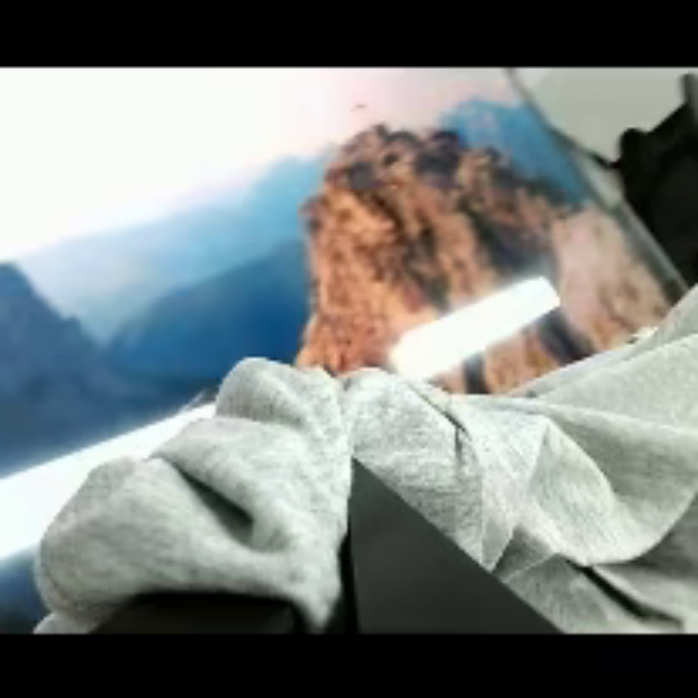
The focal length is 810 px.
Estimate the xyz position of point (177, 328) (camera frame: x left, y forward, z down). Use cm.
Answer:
(15.1, 71.0, -1.8)

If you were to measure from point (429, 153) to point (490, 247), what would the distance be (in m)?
0.142

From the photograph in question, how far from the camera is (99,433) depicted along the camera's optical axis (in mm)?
631

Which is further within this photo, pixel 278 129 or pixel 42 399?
pixel 278 129

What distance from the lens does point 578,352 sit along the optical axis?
38.95 inches

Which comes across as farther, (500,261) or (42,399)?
(500,261)

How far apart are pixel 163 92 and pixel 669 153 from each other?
1382 millimetres

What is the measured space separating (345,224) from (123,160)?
9.60 inches

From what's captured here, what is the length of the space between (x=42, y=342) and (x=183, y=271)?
6.03 inches

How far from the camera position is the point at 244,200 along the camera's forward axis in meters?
0.820

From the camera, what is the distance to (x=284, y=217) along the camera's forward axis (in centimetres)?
83.8

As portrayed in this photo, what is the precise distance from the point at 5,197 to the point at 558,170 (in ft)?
2.485

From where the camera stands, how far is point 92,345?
2.169 ft

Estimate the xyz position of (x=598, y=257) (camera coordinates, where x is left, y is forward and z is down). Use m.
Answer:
(-0.335, 1.101, -0.122)

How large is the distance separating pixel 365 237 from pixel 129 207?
263 millimetres

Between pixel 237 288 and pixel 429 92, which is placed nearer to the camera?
pixel 237 288

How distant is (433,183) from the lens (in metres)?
0.990

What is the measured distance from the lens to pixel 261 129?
882 millimetres

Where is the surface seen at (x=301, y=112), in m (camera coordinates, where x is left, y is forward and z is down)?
(0.054, 0.928, -0.270)

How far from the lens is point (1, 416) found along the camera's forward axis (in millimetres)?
597

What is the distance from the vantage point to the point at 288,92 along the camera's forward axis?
0.931 metres
